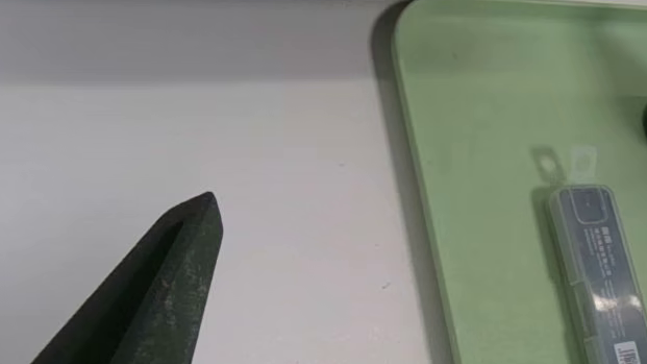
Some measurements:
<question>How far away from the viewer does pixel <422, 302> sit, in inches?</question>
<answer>11.9 in, roughly.</answer>
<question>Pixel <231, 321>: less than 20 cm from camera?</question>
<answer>nope</answer>
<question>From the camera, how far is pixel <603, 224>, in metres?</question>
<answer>Roughly 0.322 m from the viewpoint.</answer>
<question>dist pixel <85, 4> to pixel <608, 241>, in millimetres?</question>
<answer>They're about 270 mm apart.</answer>
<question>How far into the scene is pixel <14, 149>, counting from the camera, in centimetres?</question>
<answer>29.2 cm, roughly.</answer>
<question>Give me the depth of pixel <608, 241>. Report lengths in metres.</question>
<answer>0.320 m or so.</answer>
